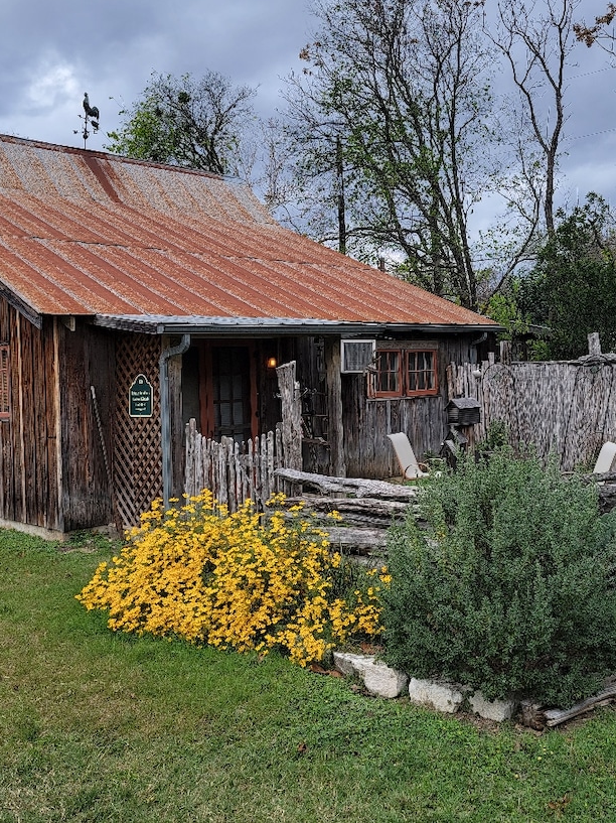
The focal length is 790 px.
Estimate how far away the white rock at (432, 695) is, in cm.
459.8
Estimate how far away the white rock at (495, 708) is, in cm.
440.2
